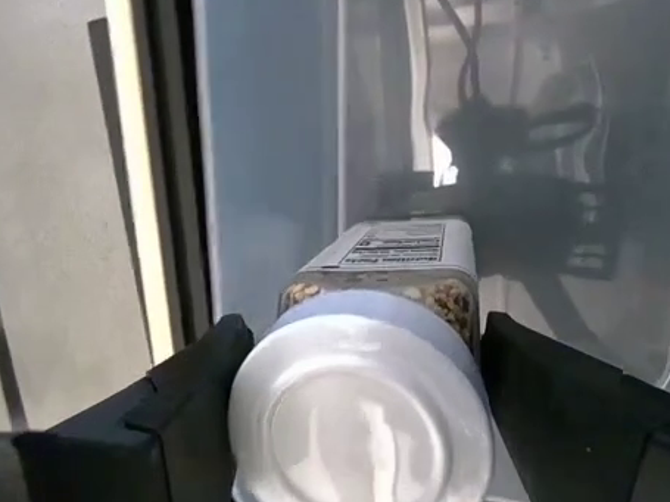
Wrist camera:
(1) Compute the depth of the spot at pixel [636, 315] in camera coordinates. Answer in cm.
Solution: Roughly 16.3 centimetres.
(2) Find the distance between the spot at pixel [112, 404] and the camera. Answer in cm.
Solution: Roughly 6.4 centimetres.
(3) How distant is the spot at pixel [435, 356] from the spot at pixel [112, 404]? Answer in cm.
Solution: Roughly 4.6 centimetres.
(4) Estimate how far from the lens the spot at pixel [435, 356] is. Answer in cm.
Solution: Roughly 7.1 centimetres.
